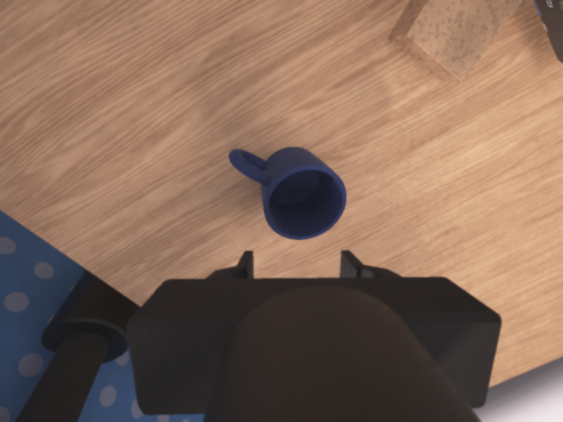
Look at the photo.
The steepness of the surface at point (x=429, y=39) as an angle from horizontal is 0 degrees.
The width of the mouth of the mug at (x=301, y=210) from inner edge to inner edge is 63 millimetres.
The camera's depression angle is 58 degrees.
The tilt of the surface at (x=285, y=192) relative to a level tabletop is 0 degrees.
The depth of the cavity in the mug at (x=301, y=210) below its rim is 54 millimetres.
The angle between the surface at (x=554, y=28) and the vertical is 11 degrees.
